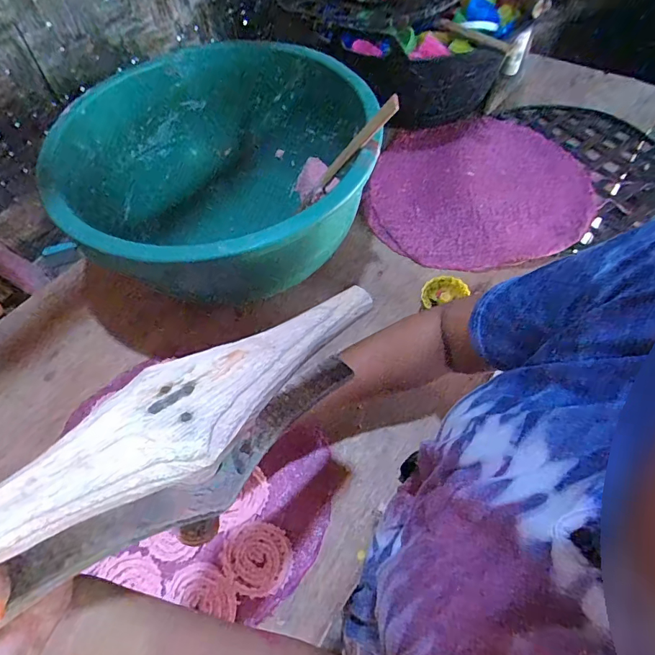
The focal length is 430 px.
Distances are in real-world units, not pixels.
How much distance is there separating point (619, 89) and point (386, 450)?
2.783 ft

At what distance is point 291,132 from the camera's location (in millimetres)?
760

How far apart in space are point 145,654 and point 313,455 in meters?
0.290

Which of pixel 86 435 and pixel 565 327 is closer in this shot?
pixel 86 435

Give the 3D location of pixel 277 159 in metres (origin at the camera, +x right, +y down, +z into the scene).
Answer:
(-0.092, -0.308, 0.795)

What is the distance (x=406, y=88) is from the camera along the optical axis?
78.4 centimetres

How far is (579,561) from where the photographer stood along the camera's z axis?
0.675 ft

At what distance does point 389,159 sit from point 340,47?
195mm

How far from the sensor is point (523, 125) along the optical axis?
809 mm

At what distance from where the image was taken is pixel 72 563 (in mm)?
228

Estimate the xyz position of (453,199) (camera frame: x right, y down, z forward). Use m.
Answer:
(0.211, -0.214, 0.725)

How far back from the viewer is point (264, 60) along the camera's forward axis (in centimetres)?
70.3

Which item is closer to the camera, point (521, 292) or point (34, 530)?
point (34, 530)

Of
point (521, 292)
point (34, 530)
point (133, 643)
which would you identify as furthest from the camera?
point (521, 292)

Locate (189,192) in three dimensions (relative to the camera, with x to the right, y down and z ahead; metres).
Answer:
(-0.248, -0.243, 0.782)

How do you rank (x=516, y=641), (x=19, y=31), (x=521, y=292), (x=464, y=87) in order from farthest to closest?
(x=464, y=87)
(x=19, y=31)
(x=521, y=292)
(x=516, y=641)

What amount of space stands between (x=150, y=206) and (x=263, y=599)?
1.988 ft

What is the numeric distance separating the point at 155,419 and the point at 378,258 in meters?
0.522

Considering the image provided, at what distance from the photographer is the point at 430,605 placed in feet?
0.847

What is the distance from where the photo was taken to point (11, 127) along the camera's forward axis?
2.345ft

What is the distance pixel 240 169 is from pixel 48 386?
18.92 inches

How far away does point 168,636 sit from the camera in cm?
26.6

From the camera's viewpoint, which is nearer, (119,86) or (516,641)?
(516,641)
